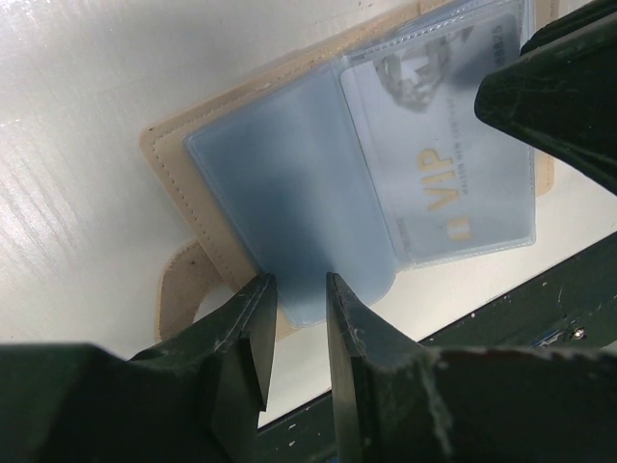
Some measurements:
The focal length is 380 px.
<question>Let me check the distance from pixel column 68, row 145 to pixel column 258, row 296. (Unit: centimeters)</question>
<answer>6.9 centimeters</answer>
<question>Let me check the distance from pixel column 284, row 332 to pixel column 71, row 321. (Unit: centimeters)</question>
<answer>8.1 centimeters</answer>
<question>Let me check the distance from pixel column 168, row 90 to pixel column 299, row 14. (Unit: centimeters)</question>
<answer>4.6 centimeters</answer>
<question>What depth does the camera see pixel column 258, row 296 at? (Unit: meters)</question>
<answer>0.110 meters</answer>
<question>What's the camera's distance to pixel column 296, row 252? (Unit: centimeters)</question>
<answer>14.5 centimeters</answer>
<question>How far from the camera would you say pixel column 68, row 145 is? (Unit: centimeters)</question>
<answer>10.6 centimeters</answer>
